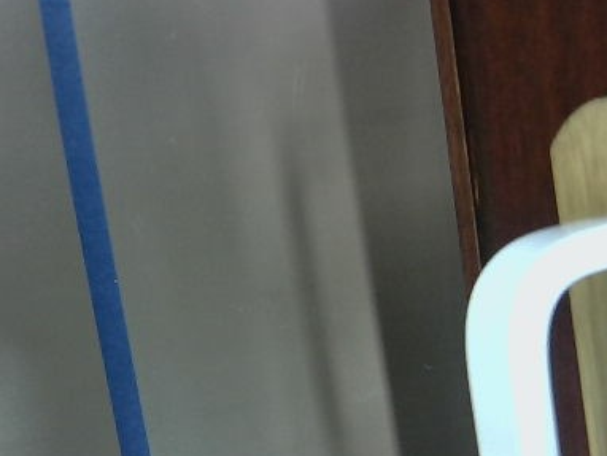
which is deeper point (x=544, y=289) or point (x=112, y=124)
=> Point (x=112, y=124).
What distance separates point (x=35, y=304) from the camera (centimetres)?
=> 24.0 centimetres.
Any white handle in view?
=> Yep.
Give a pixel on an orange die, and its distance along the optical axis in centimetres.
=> No orange die in this image.
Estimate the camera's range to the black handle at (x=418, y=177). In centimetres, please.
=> No black handle in view.
